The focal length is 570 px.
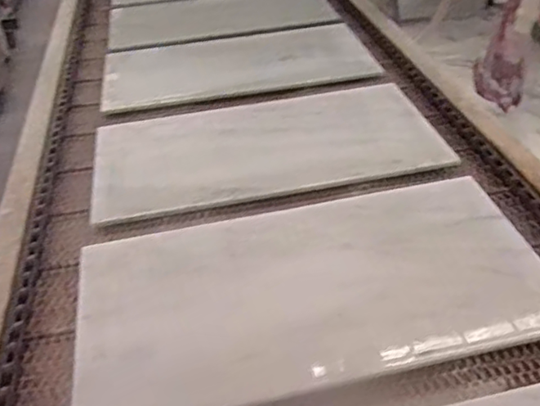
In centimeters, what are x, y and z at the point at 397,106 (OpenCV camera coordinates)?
(23.7, -18.0, 105.2)

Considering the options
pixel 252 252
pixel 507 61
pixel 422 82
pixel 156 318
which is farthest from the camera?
pixel 507 61

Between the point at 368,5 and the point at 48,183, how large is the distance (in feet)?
3.186

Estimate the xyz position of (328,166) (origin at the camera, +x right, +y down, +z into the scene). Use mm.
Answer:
(100, -62, 965)

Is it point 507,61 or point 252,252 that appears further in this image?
point 507,61

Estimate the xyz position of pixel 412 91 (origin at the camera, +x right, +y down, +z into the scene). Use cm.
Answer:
(28.2, -22.0, 111.8)

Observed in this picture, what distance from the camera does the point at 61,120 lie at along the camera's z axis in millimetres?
1114

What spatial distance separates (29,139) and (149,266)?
46.8cm

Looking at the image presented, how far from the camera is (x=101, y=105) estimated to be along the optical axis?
115.1 cm

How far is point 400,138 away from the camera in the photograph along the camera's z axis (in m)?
0.993

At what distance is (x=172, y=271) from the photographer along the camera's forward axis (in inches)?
29.61

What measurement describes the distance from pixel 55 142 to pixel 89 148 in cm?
6.2

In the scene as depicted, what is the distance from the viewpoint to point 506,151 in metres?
0.963

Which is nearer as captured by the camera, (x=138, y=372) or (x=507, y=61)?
(x=138, y=372)

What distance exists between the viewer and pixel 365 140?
100.4 cm

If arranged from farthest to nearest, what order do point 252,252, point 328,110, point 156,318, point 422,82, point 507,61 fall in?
point 507,61 > point 422,82 > point 328,110 > point 252,252 > point 156,318

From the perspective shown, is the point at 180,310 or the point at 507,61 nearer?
the point at 180,310

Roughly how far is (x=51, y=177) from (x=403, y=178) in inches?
23.35

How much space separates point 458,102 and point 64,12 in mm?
1107

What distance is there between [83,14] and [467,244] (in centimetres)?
123.8

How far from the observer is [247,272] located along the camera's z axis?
742mm

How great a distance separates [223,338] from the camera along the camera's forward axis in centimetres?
65.6

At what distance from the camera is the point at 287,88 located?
1243 millimetres
